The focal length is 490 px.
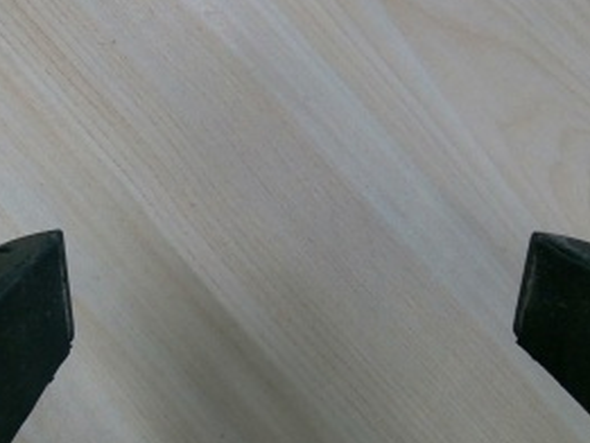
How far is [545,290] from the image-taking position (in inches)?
3.57

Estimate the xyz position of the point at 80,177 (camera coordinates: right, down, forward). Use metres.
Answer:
(-0.061, -0.012, 0.134)

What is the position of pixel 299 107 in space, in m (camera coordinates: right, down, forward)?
(0.001, -0.035, 0.151)

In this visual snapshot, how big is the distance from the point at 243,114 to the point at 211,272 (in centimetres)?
4.8

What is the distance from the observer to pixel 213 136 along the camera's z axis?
144 mm

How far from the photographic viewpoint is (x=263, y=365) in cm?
13.8

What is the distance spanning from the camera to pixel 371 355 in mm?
145

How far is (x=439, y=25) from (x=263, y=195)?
8.2cm

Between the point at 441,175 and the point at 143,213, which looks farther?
the point at 441,175

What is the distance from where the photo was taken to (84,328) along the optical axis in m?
0.129

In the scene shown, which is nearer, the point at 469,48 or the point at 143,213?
the point at 143,213

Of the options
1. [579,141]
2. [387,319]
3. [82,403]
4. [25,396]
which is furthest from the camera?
[579,141]

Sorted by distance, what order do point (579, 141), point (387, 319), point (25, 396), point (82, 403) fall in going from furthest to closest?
point (579, 141) → point (387, 319) → point (82, 403) → point (25, 396)

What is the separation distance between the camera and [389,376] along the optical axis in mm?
145

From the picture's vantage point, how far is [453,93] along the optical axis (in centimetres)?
16.2

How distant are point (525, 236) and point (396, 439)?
0.243 feet

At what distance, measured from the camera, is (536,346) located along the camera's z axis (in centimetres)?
9.5

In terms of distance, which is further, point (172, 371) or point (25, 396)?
point (172, 371)

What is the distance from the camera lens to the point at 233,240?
141mm

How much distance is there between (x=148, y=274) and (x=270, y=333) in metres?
0.038

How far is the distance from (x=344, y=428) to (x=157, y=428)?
5.2 cm

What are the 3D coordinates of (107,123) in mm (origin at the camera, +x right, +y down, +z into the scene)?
(-54, -29, 138)

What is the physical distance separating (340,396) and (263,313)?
3.2 centimetres
